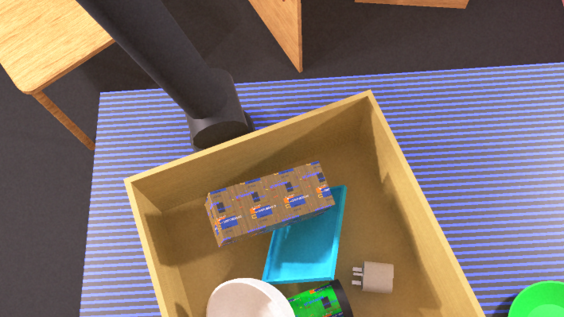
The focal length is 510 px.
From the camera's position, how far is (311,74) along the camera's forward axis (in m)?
1.955

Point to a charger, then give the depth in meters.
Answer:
(375, 277), 0.810 meters

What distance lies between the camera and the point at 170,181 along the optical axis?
2.629 ft

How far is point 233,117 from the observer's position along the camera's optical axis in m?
0.786

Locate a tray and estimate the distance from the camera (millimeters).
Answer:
(307, 246), 801 millimeters

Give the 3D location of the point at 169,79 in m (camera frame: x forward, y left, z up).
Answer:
(0.661, 0.146, 0.103)

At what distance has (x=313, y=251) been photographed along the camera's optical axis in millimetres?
788

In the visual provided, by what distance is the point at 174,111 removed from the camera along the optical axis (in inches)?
38.68

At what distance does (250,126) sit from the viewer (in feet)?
3.030

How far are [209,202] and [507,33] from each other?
65.97 inches

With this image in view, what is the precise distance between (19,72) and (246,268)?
1033mm

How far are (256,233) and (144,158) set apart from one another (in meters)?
0.309

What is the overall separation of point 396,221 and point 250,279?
0.302 metres

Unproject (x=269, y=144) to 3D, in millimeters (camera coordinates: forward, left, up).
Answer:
(811, 21, 23)

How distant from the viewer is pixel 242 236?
73.4 cm

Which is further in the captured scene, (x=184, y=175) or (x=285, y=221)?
(x=184, y=175)

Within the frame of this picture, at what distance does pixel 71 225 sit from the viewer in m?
1.780

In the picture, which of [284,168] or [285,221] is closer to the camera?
[285,221]
